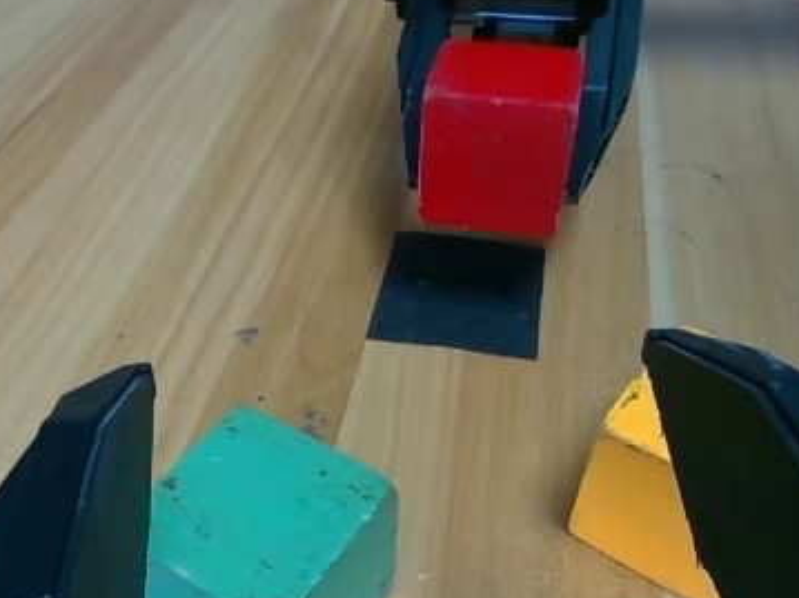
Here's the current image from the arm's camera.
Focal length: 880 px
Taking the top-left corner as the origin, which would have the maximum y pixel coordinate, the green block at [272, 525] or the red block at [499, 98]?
The green block.
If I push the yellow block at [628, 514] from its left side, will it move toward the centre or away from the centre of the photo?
Away from the centre.
